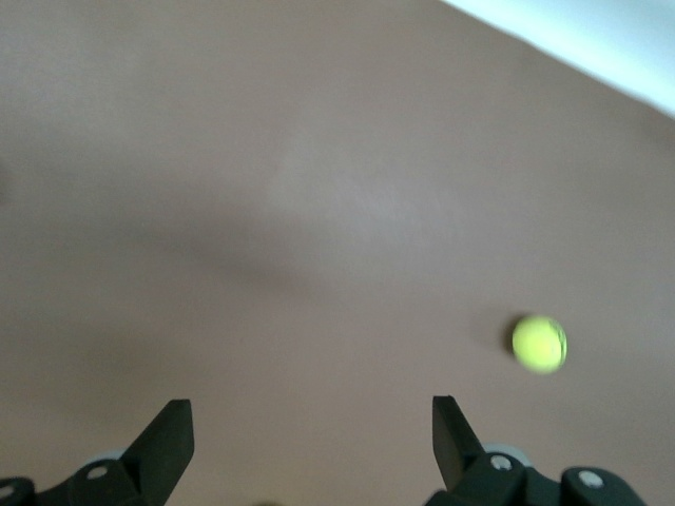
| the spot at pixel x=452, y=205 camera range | 546 mm |
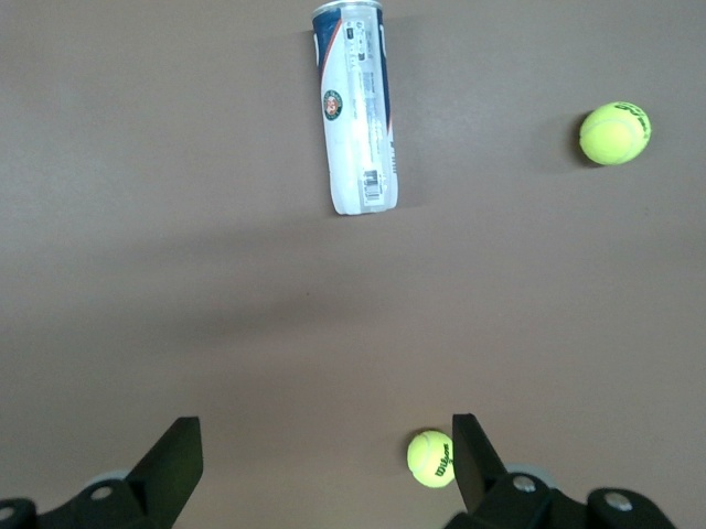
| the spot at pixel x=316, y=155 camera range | 510 mm |
